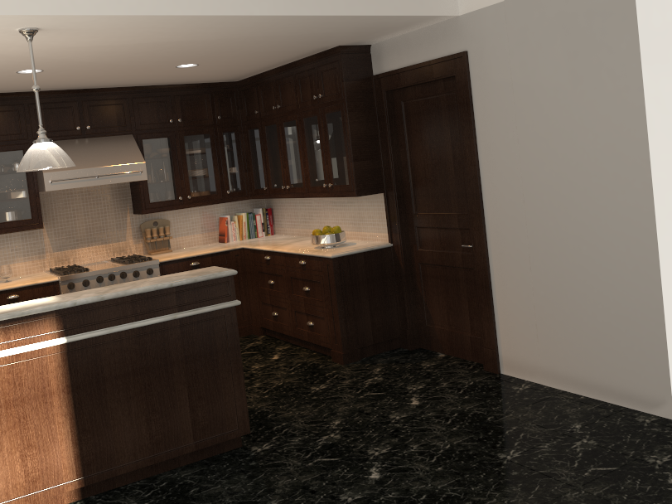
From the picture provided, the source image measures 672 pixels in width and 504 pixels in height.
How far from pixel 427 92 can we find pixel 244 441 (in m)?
2.93

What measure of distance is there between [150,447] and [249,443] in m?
0.67

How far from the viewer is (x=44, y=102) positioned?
21.5 feet

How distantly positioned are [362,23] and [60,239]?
3.78m

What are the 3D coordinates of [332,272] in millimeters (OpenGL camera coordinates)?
(-28, -161, -5982)

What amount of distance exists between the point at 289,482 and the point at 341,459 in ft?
1.20

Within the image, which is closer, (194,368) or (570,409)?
(194,368)

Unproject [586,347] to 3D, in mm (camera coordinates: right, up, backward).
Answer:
(1573, -596, -4730)

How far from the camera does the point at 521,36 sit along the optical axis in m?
4.69

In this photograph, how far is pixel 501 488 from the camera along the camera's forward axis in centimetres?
370

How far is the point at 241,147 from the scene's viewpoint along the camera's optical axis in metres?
7.64

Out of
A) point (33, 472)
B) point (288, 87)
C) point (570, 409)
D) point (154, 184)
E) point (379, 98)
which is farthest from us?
point (154, 184)

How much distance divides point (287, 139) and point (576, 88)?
314 cm

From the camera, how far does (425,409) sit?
486cm

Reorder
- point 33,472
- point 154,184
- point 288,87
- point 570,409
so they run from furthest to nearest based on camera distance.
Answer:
point 154,184 → point 288,87 → point 570,409 → point 33,472

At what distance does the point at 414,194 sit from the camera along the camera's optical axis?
6051 mm

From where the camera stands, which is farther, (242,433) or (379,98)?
(379,98)

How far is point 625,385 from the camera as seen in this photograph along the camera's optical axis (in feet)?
14.9

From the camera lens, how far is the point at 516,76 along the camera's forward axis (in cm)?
479

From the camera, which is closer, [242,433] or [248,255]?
[242,433]

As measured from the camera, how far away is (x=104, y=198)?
720cm

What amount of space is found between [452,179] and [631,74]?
1772 mm

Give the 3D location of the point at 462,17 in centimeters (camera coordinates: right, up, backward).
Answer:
(90, 166, -511)
